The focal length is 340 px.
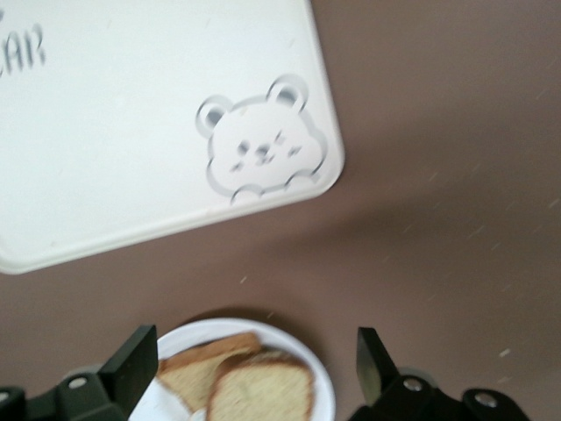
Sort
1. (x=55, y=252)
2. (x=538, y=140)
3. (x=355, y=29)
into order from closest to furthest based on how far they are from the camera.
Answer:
(x=355, y=29) < (x=538, y=140) < (x=55, y=252)

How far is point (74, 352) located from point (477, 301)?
1.493 feet

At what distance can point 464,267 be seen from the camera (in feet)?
1.169

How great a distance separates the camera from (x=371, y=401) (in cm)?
12.1

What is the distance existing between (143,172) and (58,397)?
260 mm

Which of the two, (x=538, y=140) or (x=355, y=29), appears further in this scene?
(x=538, y=140)

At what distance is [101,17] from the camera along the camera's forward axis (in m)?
0.298

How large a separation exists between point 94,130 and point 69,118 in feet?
0.080

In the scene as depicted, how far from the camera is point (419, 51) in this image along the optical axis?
305 mm

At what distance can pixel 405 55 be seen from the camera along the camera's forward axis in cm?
30.6

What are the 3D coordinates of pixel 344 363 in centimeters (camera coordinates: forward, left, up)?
(38.8, -7.1, -17.4)

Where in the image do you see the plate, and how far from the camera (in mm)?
(320, 382), 360 mm

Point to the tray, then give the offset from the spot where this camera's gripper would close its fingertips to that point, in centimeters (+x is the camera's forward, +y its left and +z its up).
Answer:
[158, 122], offset (15.6, 10.7, 14.4)

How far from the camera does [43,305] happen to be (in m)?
0.371

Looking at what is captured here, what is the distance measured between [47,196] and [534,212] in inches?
19.35

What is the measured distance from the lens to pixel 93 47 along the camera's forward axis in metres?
0.304

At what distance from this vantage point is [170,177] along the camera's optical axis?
332 millimetres

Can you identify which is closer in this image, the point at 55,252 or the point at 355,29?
the point at 355,29

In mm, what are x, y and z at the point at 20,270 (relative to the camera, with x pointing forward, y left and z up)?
(360, 281, -63)
